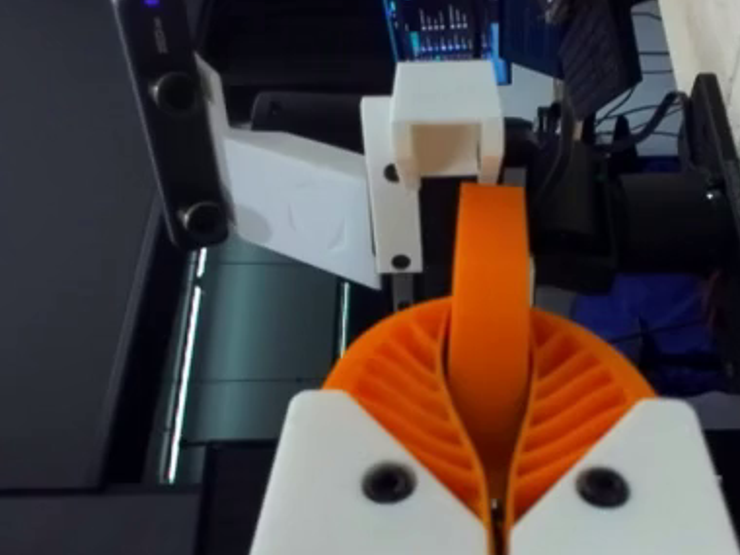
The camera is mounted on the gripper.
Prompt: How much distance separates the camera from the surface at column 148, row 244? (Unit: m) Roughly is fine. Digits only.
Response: 1.9

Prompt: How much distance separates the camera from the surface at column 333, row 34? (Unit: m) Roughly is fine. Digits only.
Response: 2.8

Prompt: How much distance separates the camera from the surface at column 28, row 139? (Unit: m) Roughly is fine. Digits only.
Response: 2.1

